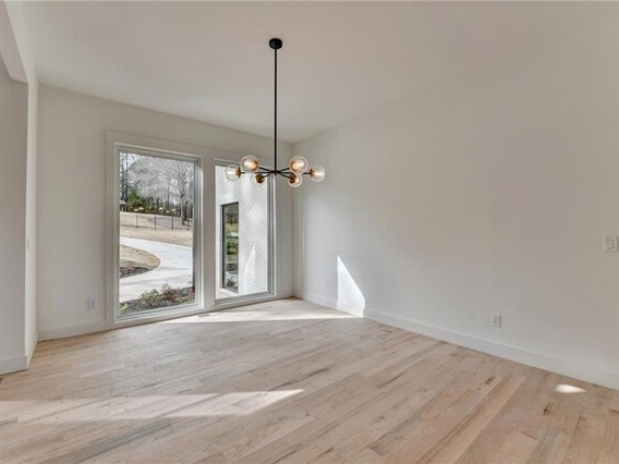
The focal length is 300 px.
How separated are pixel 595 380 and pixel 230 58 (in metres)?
4.17

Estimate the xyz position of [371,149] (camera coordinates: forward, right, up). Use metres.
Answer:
(4.13, 0.85, 1.13)

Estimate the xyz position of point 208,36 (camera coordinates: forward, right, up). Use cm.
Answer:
(255, -86, 166)

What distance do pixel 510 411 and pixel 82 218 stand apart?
4.52 meters

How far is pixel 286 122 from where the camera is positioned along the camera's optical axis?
14.7ft

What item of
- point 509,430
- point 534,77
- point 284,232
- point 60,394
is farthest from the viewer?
point 284,232

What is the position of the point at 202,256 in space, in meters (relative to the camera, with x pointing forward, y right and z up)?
(4.40, -1.57, -0.36)

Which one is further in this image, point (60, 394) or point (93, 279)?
point (93, 279)

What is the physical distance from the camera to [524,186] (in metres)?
2.75

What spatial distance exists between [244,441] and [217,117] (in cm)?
392

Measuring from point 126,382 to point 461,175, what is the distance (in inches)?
145

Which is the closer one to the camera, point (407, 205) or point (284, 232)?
point (407, 205)

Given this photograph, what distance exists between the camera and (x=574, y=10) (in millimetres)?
2273

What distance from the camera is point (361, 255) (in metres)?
4.28

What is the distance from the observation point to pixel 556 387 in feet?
7.73

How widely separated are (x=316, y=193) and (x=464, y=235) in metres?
2.48

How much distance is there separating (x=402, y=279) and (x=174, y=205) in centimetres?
330

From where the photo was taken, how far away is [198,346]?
3179 millimetres

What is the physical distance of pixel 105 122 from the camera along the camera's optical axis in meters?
3.66

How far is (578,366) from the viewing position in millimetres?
2477

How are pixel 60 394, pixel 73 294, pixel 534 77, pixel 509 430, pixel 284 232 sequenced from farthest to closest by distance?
pixel 284 232 → pixel 73 294 → pixel 534 77 → pixel 60 394 → pixel 509 430

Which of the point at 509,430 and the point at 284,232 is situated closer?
the point at 509,430

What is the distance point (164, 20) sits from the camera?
2359mm
